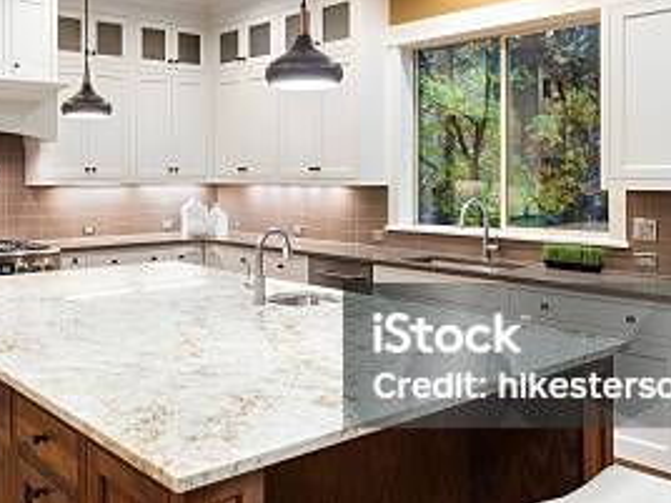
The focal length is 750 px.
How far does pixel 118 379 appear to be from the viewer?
6.08ft

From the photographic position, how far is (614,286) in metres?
3.78

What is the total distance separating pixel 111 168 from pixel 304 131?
1.56 metres

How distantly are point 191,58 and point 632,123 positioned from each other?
3626mm

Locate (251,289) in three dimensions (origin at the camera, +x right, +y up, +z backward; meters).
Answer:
(-0.37, -0.16, -3.20)

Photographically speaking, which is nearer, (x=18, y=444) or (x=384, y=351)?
(x=18, y=444)

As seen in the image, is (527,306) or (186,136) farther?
(186,136)

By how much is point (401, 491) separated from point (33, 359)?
1.17 m

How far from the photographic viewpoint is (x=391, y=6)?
516 cm

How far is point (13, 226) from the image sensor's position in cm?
532

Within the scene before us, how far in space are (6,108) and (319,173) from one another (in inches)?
89.7

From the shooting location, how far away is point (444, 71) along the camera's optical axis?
5167mm

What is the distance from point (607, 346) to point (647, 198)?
6.77 feet

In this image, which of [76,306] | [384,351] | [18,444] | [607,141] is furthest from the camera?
[607,141]

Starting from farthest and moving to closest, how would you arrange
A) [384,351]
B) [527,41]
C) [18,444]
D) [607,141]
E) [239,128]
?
[239,128]
[527,41]
[607,141]
[384,351]
[18,444]

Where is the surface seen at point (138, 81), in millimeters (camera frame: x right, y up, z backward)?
(-1590, 1377, -5773)

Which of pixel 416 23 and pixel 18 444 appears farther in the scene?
pixel 416 23

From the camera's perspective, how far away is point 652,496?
2086 millimetres

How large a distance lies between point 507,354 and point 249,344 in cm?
73

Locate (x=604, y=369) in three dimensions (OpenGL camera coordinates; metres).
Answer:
(0.80, -0.35, -2.51)

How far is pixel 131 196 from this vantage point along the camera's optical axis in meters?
6.12

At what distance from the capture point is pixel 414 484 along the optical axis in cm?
243

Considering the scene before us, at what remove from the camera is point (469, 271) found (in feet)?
14.3
